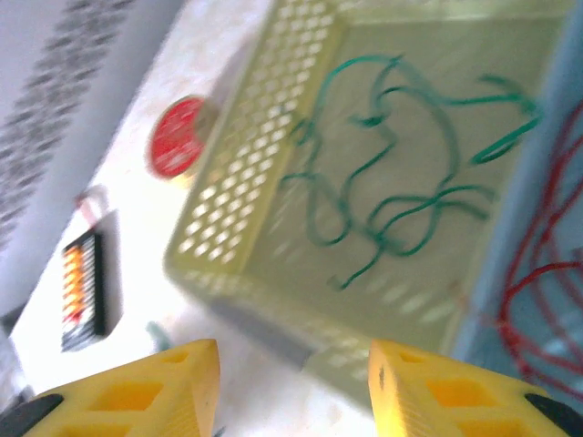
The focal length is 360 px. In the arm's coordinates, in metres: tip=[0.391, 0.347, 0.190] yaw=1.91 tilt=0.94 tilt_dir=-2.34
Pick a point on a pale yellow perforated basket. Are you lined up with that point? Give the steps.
Pale yellow perforated basket: pixel (241, 250)
Going straight down, the gripper lands at: (430, 354)
Error right in the image ≈ -0.151 m
Error up in the image ≈ 0.092 m
Image right, in the arm's axes = (cos(yaw), sin(yaw)) = (cos(1.91), sin(1.91)) = (-0.333, 0.943)
Image up, in the arm's axes = (-sin(yaw), cos(yaw)) = (-0.943, -0.333)
Move = error right * image right + error up * image up = -0.151 * (-0.333, 0.943) + 0.092 * (-0.943, -0.333) = (-0.036, -0.173) m
Target = tip + move = (0.391, 0.347) + (-0.036, -0.173) = (0.355, 0.174) m
Distance to move = sqrt((-0.036)^2 + (-0.173)^2) = 0.177 m
Lined up (within 0.02 m)? 0.177 >= 0.02, so no
